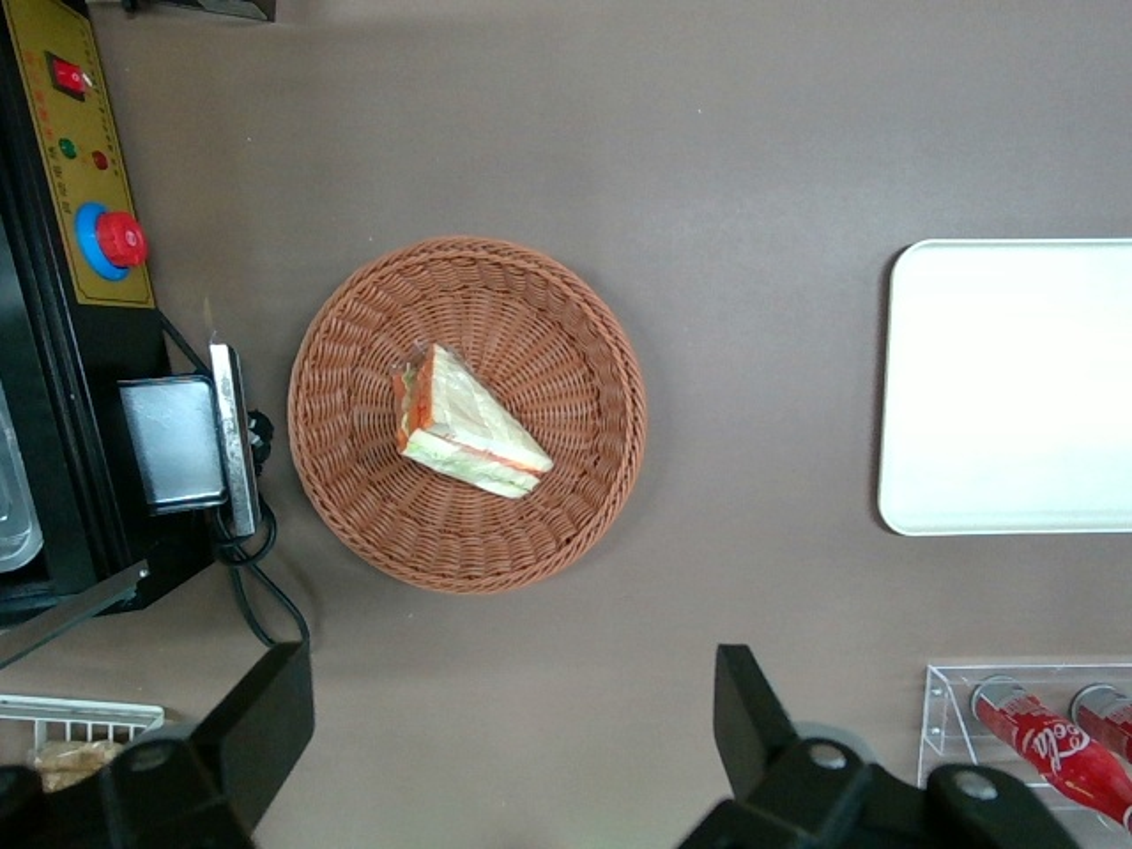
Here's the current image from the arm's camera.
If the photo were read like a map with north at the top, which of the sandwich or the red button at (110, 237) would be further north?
the red button
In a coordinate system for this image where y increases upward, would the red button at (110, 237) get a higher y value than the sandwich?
yes
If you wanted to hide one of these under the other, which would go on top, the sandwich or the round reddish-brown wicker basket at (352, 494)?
the round reddish-brown wicker basket
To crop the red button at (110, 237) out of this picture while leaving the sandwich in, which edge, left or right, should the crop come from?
left
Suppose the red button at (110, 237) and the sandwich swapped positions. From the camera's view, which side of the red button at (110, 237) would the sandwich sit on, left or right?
left
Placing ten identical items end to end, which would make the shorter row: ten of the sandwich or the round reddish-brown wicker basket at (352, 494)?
the sandwich
